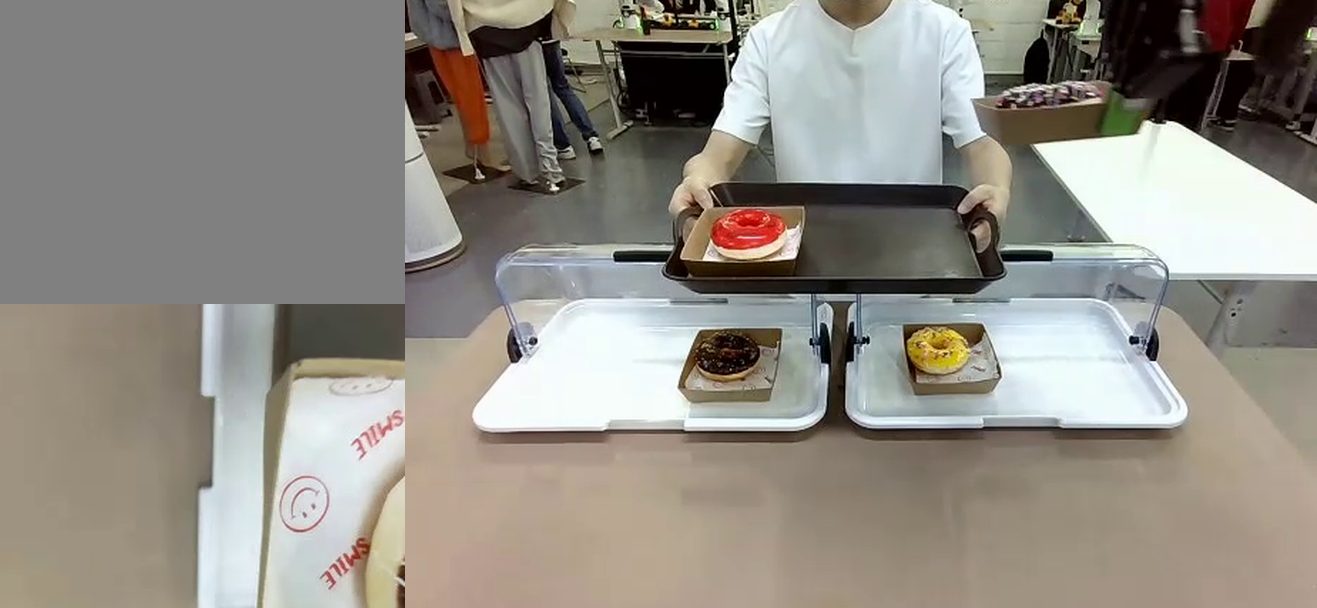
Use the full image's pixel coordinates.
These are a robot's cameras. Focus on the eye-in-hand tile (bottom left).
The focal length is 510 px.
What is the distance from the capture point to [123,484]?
552 mm

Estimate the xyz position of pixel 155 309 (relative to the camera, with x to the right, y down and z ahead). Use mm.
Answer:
(-50, -154, 514)

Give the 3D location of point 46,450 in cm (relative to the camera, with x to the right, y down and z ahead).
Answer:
(-16.6, -0.9, 53.0)

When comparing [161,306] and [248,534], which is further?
[248,534]

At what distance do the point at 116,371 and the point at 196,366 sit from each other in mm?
83

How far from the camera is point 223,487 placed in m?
0.558

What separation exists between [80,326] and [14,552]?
0.260 m

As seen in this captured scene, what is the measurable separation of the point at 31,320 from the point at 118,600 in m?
0.334

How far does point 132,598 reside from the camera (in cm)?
58.4

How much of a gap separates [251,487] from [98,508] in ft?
0.561

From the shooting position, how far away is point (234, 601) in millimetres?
593

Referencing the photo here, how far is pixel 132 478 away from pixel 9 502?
14.1 cm

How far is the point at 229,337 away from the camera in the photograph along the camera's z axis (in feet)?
1.717

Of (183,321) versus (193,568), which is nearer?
(183,321)

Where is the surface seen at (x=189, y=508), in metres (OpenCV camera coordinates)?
(-0.014, 0.058, 0.570)

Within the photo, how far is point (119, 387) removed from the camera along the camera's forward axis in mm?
528

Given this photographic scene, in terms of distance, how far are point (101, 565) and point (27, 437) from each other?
0.555 ft

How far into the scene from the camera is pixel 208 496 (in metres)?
0.545

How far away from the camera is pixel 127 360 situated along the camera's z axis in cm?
52.2

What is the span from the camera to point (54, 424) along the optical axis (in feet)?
1.724
